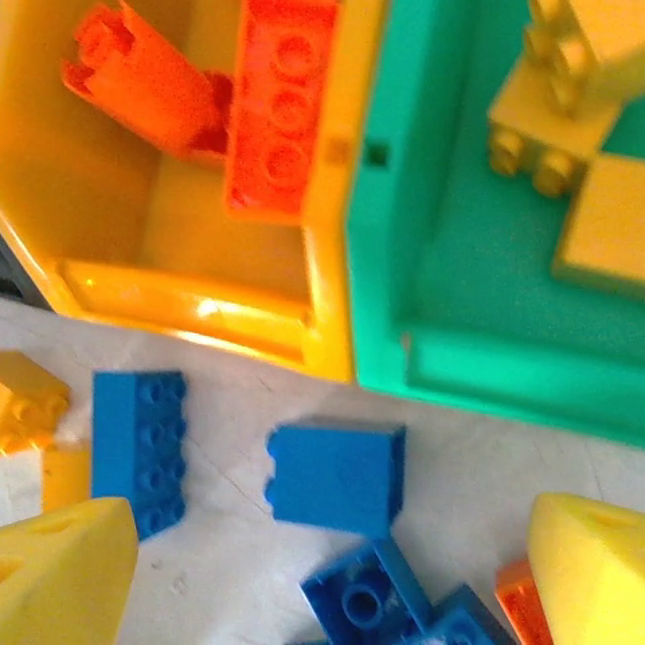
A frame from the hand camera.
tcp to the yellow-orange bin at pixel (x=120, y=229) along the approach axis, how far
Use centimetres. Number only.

13.8

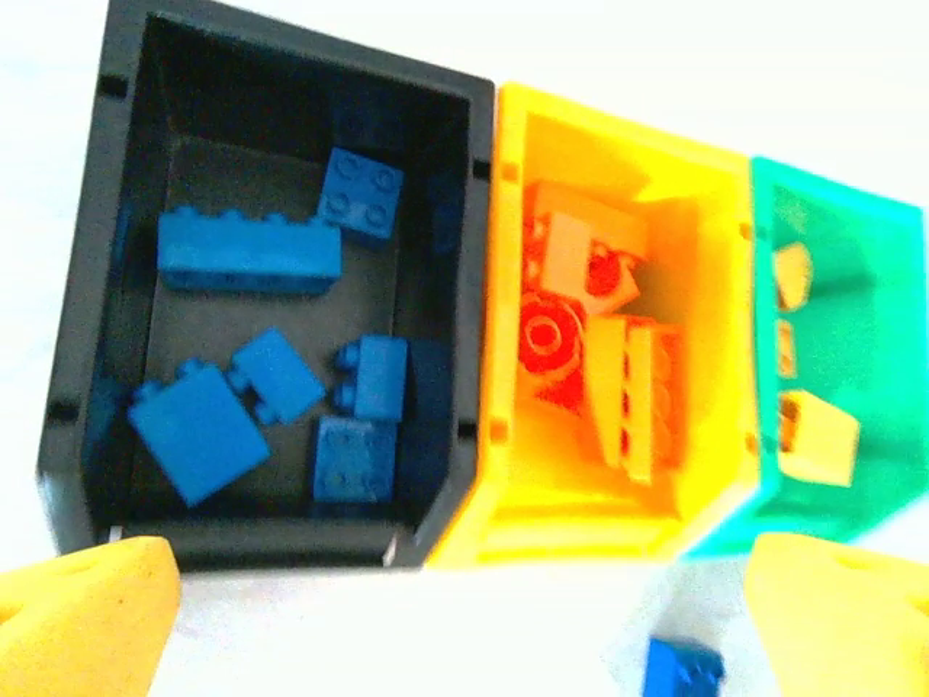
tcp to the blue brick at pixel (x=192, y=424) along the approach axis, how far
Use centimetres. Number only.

9.5

